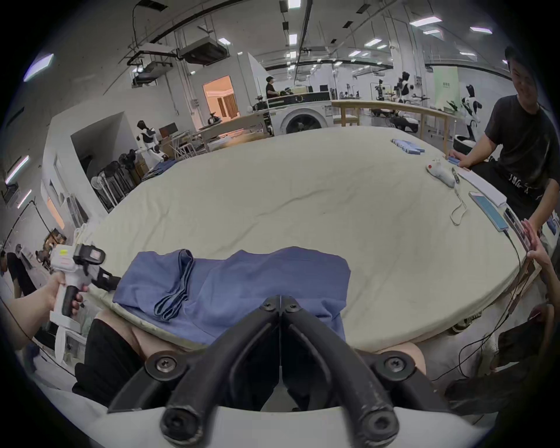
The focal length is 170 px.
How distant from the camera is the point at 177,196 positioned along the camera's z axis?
0.547m

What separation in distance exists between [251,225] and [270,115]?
4.578 ft

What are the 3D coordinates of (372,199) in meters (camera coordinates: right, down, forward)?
(0.203, -0.054, 0.325)

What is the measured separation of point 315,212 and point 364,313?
0.690ft

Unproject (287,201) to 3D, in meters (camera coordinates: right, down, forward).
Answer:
(0.016, -0.050, 0.375)

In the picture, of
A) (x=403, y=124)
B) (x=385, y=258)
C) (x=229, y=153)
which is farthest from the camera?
(x=403, y=124)

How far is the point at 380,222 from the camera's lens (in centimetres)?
27.4

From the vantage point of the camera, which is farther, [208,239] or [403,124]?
[403,124]

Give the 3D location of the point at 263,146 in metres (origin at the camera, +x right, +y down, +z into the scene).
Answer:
(-0.092, -0.422, 0.838)

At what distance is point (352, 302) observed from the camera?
0.604ft

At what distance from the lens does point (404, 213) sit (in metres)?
0.275

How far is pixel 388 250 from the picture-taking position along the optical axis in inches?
8.89

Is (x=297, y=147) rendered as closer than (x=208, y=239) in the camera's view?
No

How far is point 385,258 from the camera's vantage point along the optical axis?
217mm

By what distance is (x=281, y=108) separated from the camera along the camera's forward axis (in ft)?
4.145

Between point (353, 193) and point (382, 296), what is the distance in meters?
0.247

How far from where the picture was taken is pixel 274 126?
1.390m

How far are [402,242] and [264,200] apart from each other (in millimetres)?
310

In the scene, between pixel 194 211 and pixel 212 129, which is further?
pixel 212 129

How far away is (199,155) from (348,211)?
3.910 feet

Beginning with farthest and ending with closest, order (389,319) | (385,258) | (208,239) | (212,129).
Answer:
(212,129)
(208,239)
(385,258)
(389,319)

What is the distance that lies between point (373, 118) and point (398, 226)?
20.804ft

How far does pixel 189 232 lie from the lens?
360 mm
